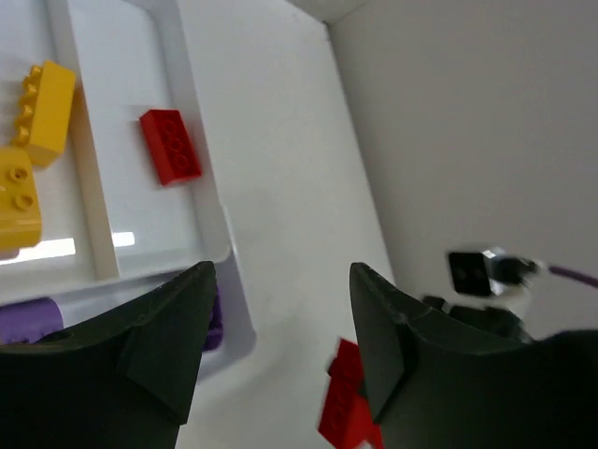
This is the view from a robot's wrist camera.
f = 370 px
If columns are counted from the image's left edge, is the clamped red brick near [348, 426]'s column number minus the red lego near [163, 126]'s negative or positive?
Positive.
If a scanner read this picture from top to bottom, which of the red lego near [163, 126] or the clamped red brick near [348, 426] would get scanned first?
The red lego.
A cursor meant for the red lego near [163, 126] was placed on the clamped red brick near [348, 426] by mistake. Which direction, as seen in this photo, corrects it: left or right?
Left.
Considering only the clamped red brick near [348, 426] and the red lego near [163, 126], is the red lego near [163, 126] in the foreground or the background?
The background.
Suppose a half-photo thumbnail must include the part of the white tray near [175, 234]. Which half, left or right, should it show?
Left.
